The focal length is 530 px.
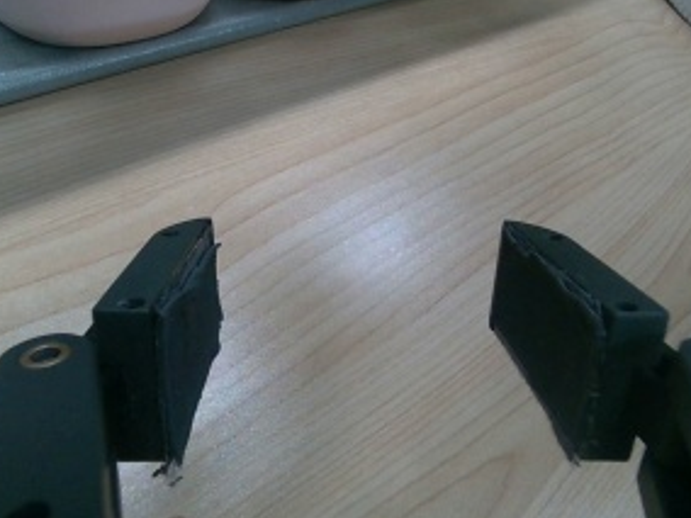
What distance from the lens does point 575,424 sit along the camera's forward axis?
8.4 cm

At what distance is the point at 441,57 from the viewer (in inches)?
10.80

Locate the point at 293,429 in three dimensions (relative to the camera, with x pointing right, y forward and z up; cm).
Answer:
(-1.6, 15.6, -5.1)

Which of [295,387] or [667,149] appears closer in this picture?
[295,387]

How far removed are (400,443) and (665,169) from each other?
0.711ft

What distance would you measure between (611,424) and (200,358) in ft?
0.227

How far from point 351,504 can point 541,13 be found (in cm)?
30.7

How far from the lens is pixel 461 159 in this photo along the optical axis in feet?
0.783

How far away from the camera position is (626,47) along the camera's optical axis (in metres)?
0.337

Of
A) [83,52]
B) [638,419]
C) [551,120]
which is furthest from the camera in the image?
[551,120]

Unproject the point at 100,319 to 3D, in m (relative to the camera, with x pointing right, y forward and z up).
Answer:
(-0.035, 0.074, -0.009)

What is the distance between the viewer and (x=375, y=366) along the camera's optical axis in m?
0.175

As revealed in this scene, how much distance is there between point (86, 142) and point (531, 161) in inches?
7.56

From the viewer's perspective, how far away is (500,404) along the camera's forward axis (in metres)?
0.180

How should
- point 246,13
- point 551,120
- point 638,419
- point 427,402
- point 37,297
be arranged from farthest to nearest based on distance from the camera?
point 551,120
point 246,13
point 427,402
point 37,297
point 638,419

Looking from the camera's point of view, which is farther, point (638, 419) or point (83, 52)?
point (83, 52)

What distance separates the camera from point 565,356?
8.7cm

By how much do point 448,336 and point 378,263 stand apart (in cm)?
3.6

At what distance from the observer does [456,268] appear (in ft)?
0.674

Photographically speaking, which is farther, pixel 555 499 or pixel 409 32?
pixel 409 32

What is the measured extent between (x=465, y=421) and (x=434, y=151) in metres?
0.118

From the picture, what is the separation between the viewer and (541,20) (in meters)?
0.324

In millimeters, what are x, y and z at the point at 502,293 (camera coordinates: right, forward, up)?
(33, 113, -7)
